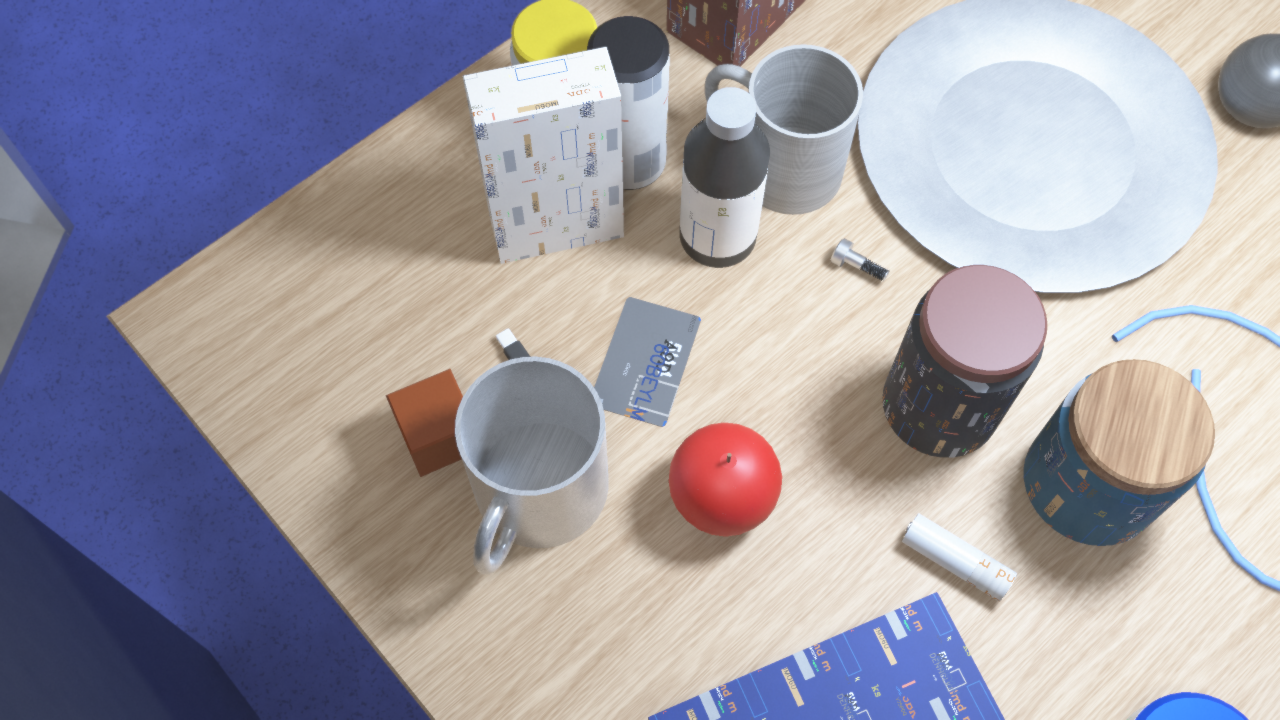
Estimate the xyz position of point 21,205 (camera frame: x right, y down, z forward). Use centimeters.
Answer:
(-76.6, -19.1, 165.3)

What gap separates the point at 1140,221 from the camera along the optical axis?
0.940 meters

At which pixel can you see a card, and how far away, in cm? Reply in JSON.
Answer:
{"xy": [646, 361], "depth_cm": 90.4}

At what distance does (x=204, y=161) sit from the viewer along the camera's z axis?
1755mm

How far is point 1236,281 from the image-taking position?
3.057 ft

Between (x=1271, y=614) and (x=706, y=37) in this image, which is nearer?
(x=1271, y=614)

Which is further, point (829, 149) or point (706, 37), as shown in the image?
point (706, 37)

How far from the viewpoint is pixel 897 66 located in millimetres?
994

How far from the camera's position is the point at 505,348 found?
0.900 meters

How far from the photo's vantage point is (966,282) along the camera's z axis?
0.782 m

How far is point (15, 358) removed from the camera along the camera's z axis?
64.33 inches

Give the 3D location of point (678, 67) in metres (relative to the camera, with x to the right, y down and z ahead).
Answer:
(0.029, -0.221, 1.009)

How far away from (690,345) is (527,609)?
0.210m

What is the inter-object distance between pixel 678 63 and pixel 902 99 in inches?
6.68

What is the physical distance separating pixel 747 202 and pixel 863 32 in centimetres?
24.0

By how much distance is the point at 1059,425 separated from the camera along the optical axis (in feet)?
2.597

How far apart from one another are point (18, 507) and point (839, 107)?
0.681 m

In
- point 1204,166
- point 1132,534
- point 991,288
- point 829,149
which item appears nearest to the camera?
point 991,288
